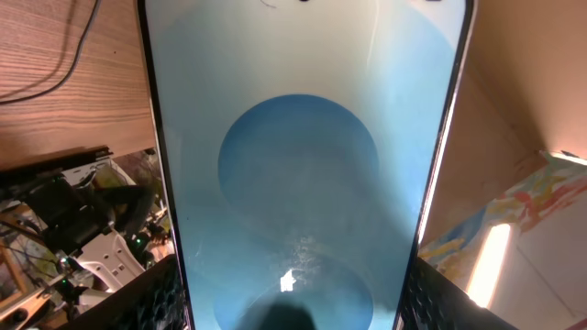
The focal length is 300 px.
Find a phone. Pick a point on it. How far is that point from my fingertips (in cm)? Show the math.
Where the fingertips would meet: at (291, 270), depth ≈ 9.5 cm
Phone: at (303, 86), depth ≈ 7.1 cm
Ahead = object depth - fingertip depth = 7.1 - 9.5 = -2.4 cm
Right of the fingertips ≈ 0.3 cm
Down from the fingertips ≈ -5.2 cm
Total distance = sqrt(ahead^2 + right^2 + down^2) = sqrt((-2.4)^2 + 0.3^2 + (-5.2)^2) = 5.7 cm
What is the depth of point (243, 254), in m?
0.09
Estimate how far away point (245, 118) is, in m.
0.07
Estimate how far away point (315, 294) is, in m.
0.09
